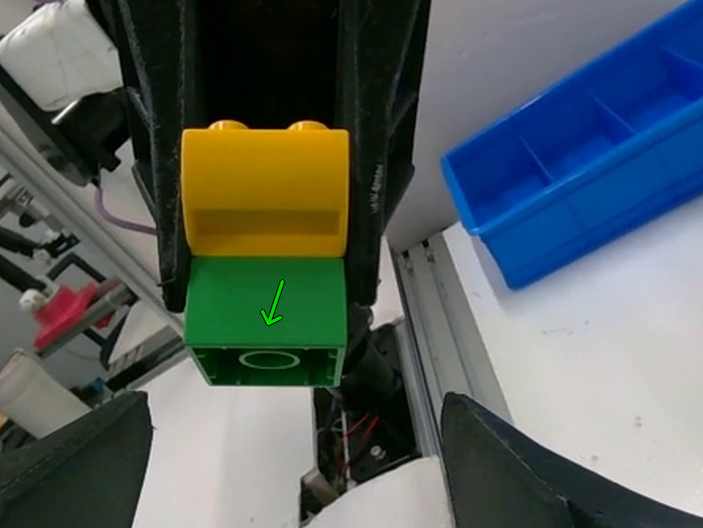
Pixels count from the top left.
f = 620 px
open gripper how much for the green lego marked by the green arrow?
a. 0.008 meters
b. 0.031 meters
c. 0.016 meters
b
